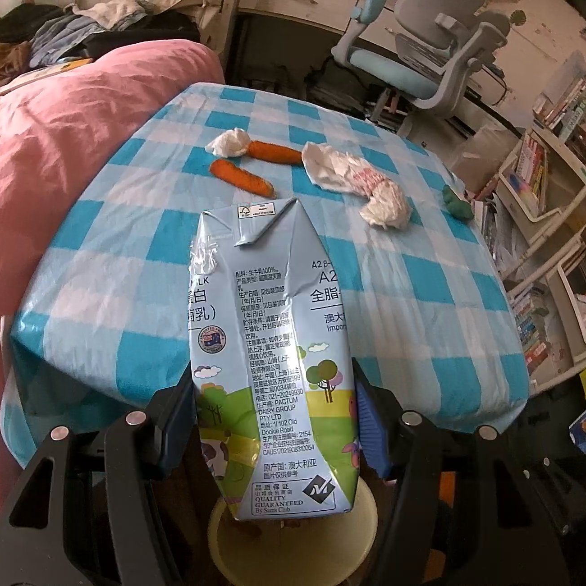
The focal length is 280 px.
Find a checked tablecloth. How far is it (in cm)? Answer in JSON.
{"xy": [431, 293], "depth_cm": 23.5}
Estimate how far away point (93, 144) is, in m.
0.219
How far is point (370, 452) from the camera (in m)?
0.075
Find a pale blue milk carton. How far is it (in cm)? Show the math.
Location: (269, 360)
Opposite edges: (191, 371), (349, 351)
Apparent size = sqrt((349 - 191)**2 + (371 - 351)**2) = 159 px
Actual size ~ 5.9 cm
Distance from the camera = focal length * actual size / apparent size = 280 * 5.9 / 159 = 10.4 cm
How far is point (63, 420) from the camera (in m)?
0.147
